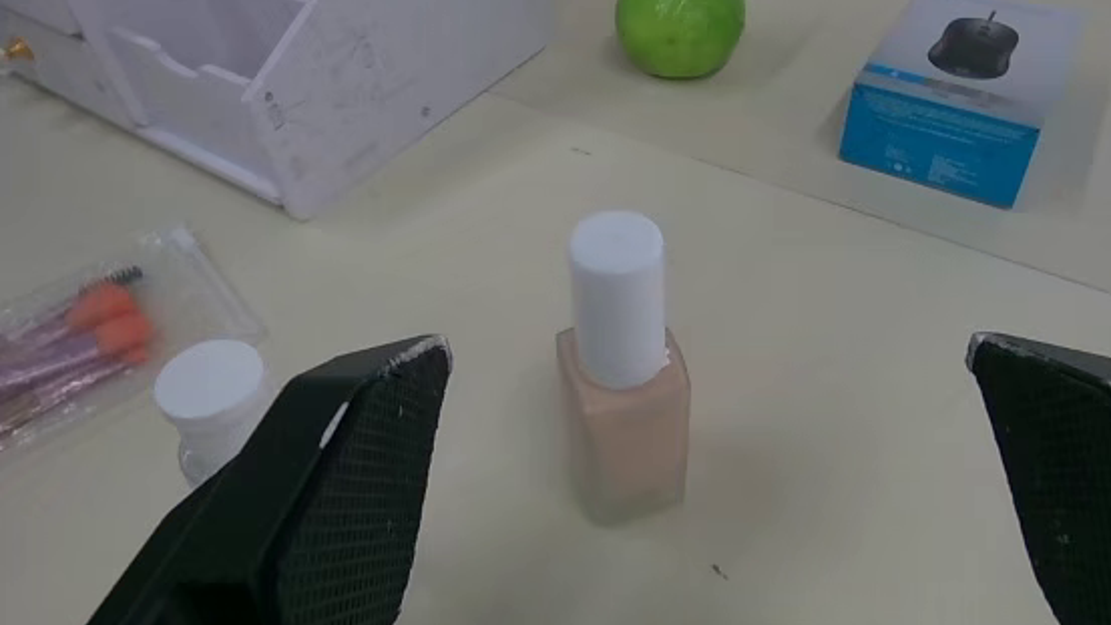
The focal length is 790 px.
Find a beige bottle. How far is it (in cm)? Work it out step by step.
Position in the image: (623, 368)
Edges: (562, 373), (681, 358)
Apparent size = √((681 - 562)² + (373 - 358)²) = 120 px
Real size ≈ 3.3 cm
Distance = focal length · real size / apparent size = 790 · 3.3 / 120 = 21.7 cm
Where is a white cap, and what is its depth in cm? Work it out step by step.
Position in the image: (617, 248)
Edges: (574, 301), (664, 299)
Apparent size = √((664 - 574)² + (301 - 299)²) = 90 px
Real size ≈ 2.2 cm
Distance = focal length · real size / apparent size = 790 · 2.2 / 90 = 19.3 cm
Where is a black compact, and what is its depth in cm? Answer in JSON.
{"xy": [975, 47], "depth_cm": 36.8}
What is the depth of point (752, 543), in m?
0.246
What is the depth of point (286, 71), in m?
0.317
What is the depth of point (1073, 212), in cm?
35.7
